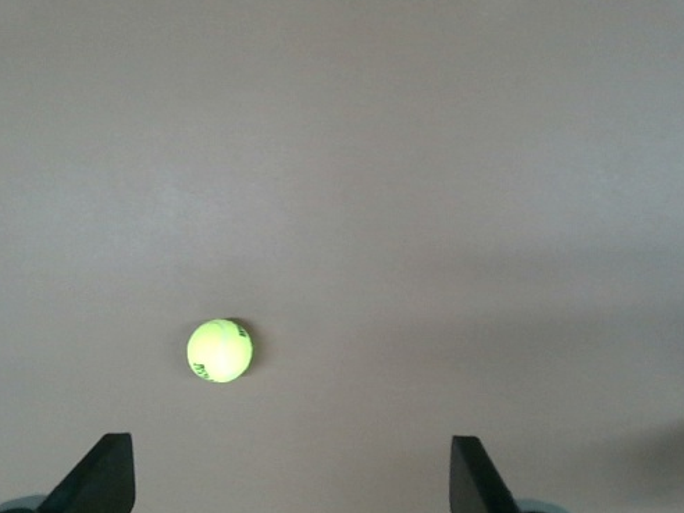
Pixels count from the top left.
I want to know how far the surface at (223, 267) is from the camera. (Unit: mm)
610 millimetres.

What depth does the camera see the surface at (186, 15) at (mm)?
598 millimetres.

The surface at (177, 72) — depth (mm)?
600 millimetres.

